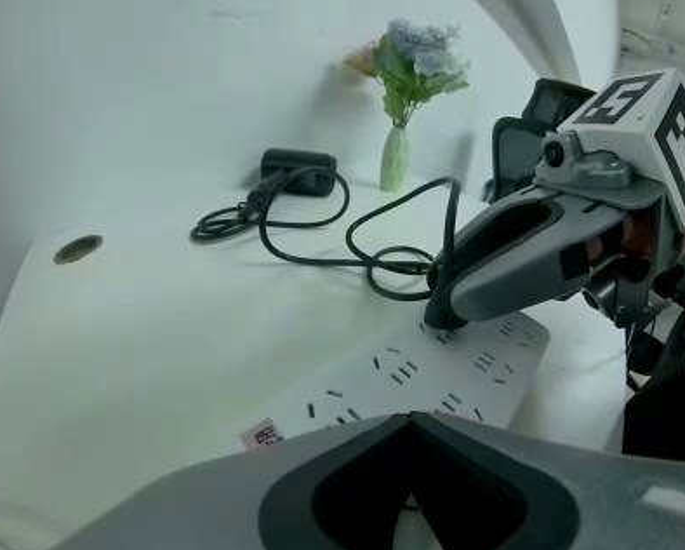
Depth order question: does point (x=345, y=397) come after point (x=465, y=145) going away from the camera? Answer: Nope
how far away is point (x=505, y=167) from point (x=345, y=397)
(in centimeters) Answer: roughly 109.1 cm
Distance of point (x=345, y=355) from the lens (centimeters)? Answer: Looks like 18.2 cm.
